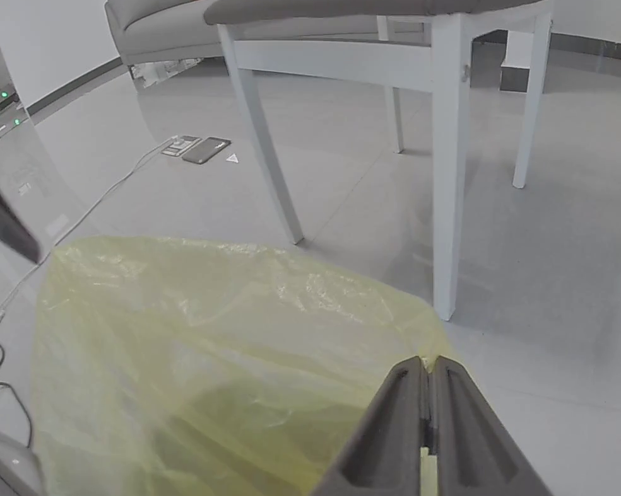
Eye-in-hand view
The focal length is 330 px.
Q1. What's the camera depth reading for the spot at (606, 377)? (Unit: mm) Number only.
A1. 312

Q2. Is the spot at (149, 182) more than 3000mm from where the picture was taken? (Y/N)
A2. N

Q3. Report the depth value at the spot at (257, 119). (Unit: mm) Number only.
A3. 495

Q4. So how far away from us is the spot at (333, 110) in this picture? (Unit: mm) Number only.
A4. 1078

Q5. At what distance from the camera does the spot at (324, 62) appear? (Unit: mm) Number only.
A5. 306

